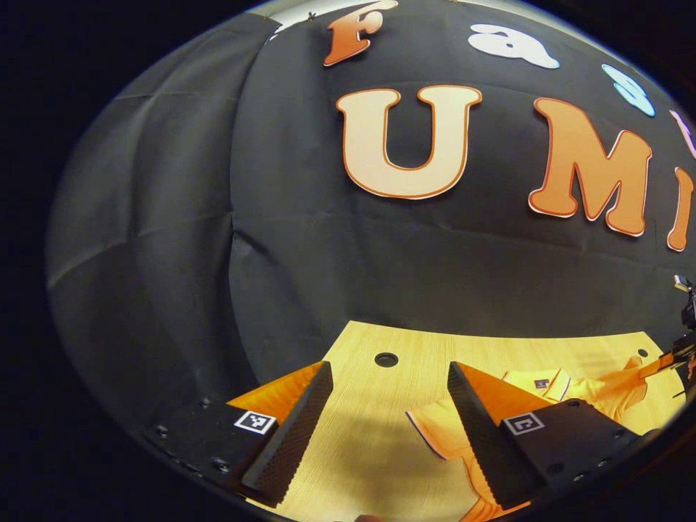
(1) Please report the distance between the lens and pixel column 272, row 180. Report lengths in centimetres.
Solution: About 54 cm.
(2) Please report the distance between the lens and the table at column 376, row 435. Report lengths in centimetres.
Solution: About 29 cm.
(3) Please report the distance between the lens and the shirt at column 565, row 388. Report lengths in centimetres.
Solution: About 25 cm.
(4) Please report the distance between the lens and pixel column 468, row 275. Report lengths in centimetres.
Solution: About 48 cm.
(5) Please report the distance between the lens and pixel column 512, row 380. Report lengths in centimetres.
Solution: About 34 cm.
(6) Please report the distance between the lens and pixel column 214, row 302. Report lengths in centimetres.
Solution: About 54 cm.
